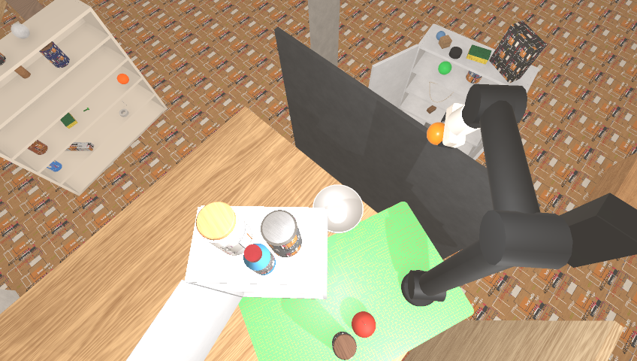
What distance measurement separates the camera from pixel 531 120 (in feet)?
7.77

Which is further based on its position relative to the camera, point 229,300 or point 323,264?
point 229,300

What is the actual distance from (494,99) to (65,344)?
1.42 meters

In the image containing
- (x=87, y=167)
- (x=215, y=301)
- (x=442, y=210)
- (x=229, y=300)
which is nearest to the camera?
(x=215, y=301)

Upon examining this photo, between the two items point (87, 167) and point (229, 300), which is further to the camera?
point (87, 167)

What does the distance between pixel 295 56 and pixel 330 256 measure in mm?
782

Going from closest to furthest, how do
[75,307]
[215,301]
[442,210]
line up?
[215,301], [75,307], [442,210]

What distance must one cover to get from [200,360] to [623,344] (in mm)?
2225

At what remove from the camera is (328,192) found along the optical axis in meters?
1.19

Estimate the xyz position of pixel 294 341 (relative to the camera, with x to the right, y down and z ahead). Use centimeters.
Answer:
(-7.6, 51.2, 103.4)

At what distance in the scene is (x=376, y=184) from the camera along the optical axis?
162.5 cm

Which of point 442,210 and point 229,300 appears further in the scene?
point 442,210

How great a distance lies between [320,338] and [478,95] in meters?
0.84

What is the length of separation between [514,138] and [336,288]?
0.73 m

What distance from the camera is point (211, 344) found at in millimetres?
1011

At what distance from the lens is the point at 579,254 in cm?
183.1

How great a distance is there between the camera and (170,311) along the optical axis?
64.9cm

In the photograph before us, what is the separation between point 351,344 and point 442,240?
33.07 inches

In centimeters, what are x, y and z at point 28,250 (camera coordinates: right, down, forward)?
(-186.4, 44.7, 208.4)

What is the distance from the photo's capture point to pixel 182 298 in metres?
0.67

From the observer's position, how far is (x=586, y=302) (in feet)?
6.16

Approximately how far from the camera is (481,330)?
1.21m

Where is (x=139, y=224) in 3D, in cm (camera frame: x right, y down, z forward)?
(-66.5, 16.3, 120.1)
